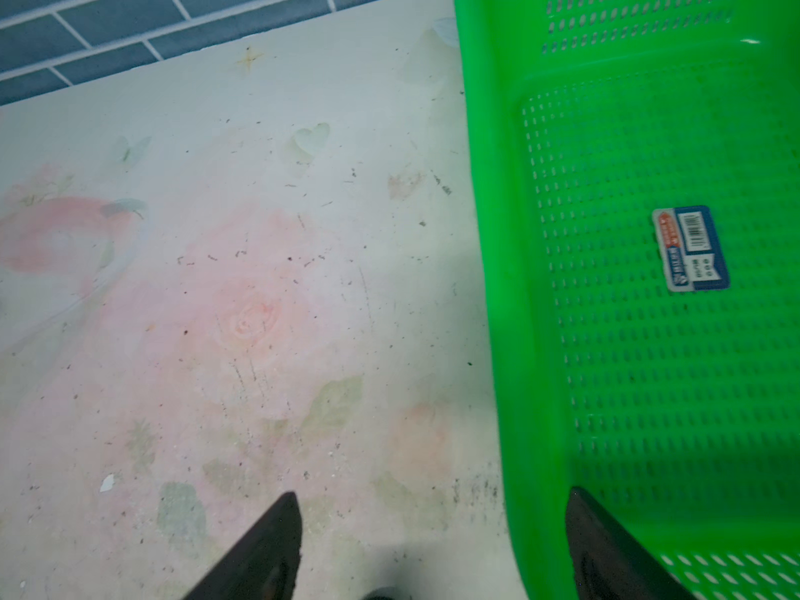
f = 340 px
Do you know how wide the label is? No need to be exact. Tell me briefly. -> To fit around the label, the fingers should spread 4 centimeters.
